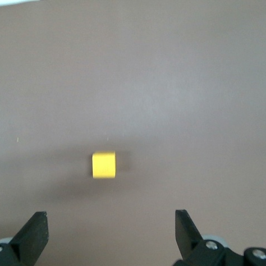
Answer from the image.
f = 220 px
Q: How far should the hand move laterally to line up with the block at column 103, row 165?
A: 1.4 in to the left
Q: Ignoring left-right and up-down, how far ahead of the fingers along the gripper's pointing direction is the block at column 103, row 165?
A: 12.5 in
